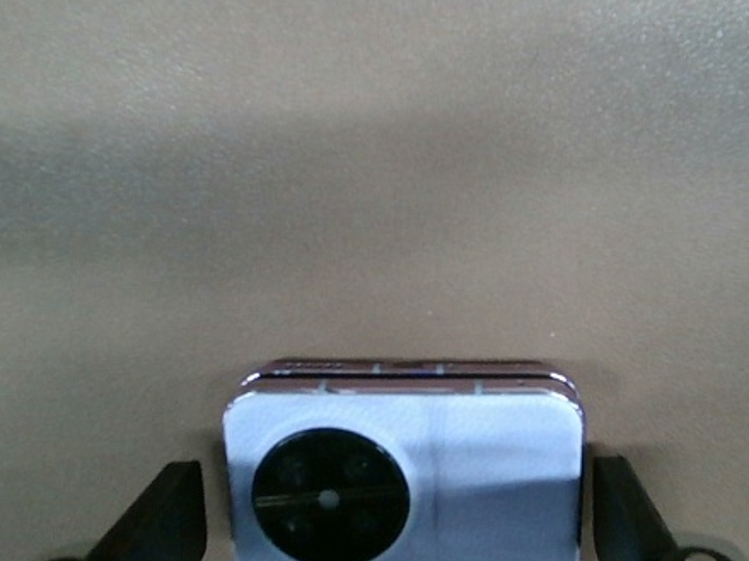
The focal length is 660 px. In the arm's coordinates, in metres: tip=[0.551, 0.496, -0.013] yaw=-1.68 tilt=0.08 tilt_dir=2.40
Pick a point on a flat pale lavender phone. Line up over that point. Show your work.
Flat pale lavender phone: at (406, 500)
Where the gripper would land: (399, 469)
Gap right in the image ≈ 0.006 m
Gap up in the image ≈ 0.013 m (measured in the arm's xy plane; from this camera angle, the point appears below the landing spot)
Image right, in the arm's axes = (cos(yaw), sin(yaw)) = (cos(-1.68), sin(-1.68)) = (-0.109, -0.994)
Image up, in the arm's axes = (-sin(yaw), cos(yaw)) = (0.994, -0.109)
Move = gap right · image right + gap up · image up = 0.006 · (-0.109, -0.994) + 0.013 · (0.994, -0.109) = (0.012, -0.007) m
New position = tip + move = (0.551, 0.496) + (0.012, -0.007) = (0.563, 0.489) m
Distance to move = √(0.012² + (-0.007)²) = 0.014 m
Lined up before moving (within 0.02 m)? 0.014 < 0.02, so yes
